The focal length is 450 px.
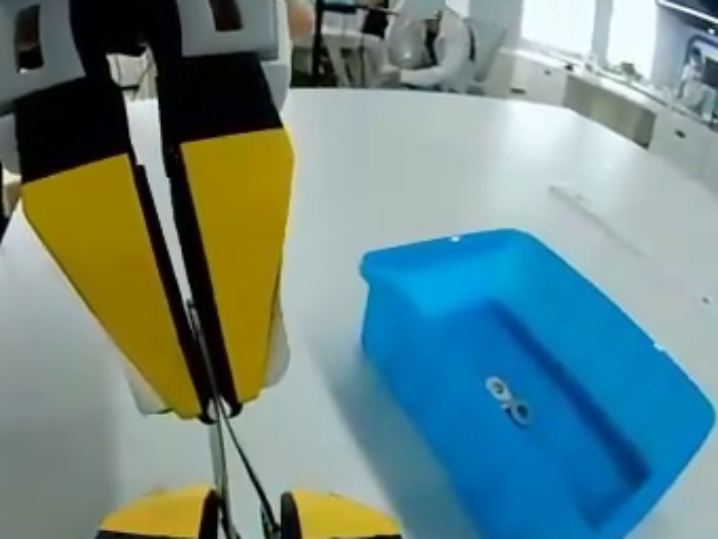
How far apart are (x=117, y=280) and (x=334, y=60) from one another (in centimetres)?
240.4

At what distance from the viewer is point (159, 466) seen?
0.527 feet

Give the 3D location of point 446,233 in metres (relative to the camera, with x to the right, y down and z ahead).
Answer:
(0.074, -0.030, 0.366)

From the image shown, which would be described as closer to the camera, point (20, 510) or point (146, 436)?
point (20, 510)

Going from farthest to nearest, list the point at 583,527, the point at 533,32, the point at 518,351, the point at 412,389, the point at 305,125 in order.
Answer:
the point at 533,32, the point at 305,125, the point at 518,351, the point at 412,389, the point at 583,527

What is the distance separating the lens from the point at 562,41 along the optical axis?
4131 millimetres

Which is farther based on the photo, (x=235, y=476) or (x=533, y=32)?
(x=533, y=32)

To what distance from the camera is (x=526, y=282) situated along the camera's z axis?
26.9 cm

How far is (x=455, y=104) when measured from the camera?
814 millimetres

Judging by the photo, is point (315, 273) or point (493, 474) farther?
point (315, 273)

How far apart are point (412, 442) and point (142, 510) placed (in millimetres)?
138

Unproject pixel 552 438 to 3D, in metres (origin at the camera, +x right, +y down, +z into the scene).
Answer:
(0.103, 0.082, 0.202)

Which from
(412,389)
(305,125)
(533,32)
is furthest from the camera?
(533,32)

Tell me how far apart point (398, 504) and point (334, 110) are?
0.599 meters

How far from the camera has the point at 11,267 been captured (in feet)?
0.831

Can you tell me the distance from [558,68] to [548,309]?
120.78 inches

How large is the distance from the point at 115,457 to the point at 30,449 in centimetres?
4.3

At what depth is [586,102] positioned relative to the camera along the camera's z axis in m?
2.617

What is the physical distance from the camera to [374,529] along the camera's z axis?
0.083m

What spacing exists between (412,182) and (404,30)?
212.2 cm

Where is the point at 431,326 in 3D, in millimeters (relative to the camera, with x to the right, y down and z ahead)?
(30, 23, 180)

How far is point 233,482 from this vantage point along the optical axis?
0.531 ft

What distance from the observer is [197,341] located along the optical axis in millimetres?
73
